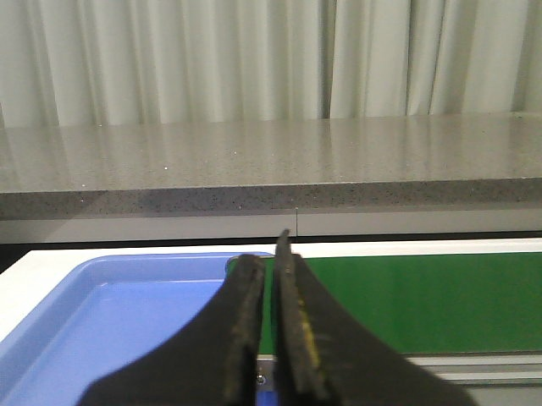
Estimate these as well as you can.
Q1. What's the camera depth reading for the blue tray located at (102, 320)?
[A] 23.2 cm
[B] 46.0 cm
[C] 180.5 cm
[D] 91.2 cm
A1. [B] 46.0 cm

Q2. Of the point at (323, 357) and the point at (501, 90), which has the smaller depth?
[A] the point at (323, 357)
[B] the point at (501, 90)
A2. [A] the point at (323, 357)

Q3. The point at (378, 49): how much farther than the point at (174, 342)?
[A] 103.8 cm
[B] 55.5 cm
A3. [A] 103.8 cm

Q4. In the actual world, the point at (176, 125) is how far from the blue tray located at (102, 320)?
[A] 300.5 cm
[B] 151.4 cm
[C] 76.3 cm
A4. [C] 76.3 cm

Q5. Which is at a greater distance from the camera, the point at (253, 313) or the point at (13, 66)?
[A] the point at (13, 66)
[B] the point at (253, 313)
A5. [A] the point at (13, 66)

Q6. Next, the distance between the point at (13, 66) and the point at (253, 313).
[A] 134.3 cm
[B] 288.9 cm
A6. [A] 134.3 cm

